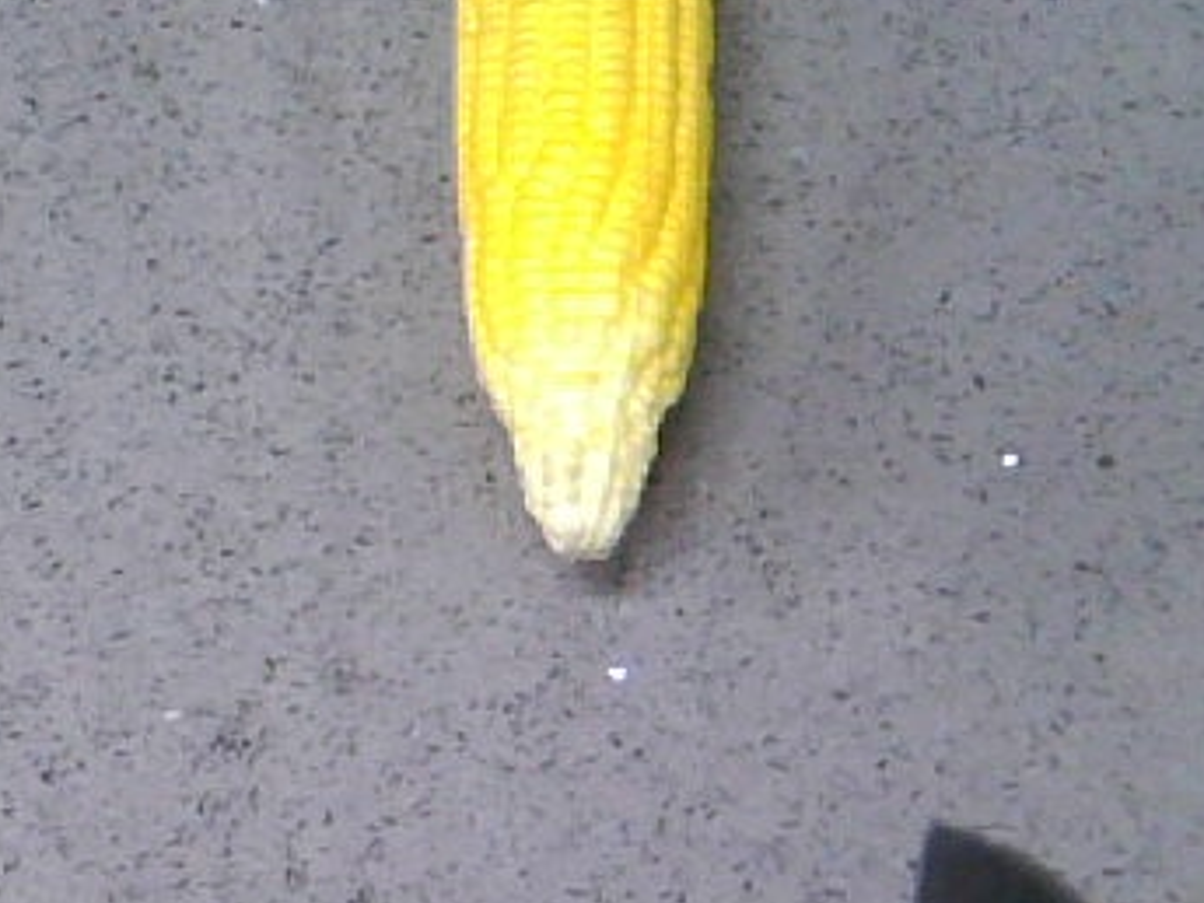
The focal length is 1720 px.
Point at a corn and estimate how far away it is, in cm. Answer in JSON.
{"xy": [589, 145], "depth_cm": 30.4}
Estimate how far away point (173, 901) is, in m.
0.278
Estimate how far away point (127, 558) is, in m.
0.313
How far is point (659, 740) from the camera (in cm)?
29.2
